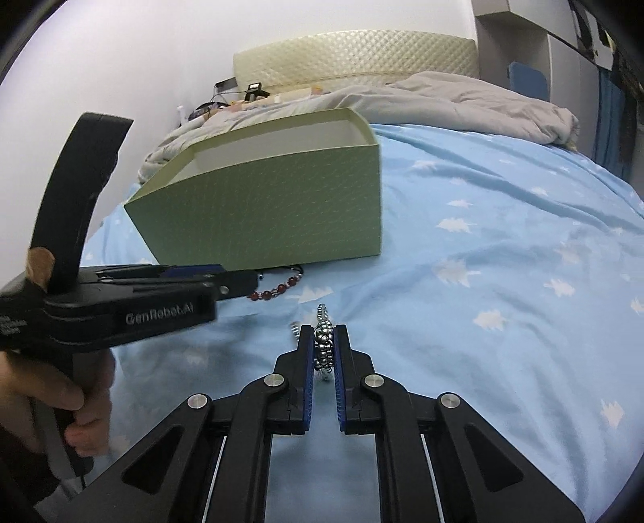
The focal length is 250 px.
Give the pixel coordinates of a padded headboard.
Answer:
(354,52)

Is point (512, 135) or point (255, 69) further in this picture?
point (255, 69)

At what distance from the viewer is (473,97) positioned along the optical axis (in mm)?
622

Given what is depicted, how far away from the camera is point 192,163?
0.304 metres

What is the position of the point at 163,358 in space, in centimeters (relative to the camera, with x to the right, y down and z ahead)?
(-13.4, 7.7, 17.2)

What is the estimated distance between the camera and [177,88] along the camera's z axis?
121.1 cm

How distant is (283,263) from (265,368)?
0.346ft

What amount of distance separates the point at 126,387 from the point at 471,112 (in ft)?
2.958

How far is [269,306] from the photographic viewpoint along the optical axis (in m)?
0.207

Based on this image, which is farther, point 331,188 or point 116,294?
point 331,188

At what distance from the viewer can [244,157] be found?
321mm

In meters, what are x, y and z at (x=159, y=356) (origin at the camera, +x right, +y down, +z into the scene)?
(-0.140, 0.077, 0.174)

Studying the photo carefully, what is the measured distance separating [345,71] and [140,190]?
5.339 ft

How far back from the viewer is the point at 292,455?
0.112 metres

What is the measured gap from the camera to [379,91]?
1.967ft

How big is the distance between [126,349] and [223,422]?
20.8 cm

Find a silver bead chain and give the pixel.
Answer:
(322,318)

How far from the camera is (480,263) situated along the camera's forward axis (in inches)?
7.57

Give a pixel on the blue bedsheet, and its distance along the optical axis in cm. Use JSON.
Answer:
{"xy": [503, 262], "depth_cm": 18.8}

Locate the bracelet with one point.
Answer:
(278, 288)

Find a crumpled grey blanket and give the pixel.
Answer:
(463, 101)

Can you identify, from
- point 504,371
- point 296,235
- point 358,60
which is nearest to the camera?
point 504,371
